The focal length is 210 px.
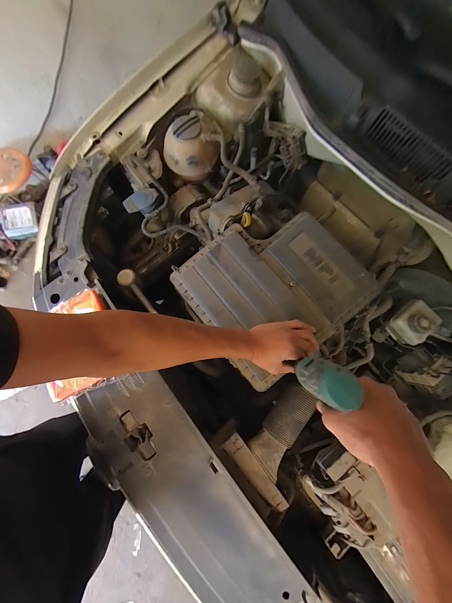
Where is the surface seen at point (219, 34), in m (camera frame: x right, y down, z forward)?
(-0.018, -0.743, 0.589)

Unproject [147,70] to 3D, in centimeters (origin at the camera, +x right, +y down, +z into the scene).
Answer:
(-20.4, -60.2, 55.1)

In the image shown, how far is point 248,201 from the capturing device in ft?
1.77

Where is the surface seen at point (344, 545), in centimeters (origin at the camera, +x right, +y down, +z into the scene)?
(24.1, 49.5, 42.9)

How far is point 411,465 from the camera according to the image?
181 mm

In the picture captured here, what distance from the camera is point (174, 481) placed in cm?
46.4

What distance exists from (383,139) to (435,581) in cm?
66.6

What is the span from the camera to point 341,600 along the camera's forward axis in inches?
16.37

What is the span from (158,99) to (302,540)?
1.24 m

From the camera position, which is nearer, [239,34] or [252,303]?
[252,303]

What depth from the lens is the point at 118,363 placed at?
0.26m

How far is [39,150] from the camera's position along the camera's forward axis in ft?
3.90

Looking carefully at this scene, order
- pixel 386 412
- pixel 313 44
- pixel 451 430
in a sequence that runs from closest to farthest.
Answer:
pixel 386 412 < pixel 451 430 < pixel 313 44

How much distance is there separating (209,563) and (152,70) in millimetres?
1177

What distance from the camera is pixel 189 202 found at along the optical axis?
0.66 m

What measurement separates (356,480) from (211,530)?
1.039 ft

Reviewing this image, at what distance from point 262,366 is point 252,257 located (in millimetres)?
238

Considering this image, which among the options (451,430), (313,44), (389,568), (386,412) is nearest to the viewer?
(386,412)

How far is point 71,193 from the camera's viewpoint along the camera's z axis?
58.0cm

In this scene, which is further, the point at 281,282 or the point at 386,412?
the point at 281,282

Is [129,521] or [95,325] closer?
[95,325]

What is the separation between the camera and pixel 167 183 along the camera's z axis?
68.0 centimetres

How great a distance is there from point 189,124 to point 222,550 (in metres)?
1.00
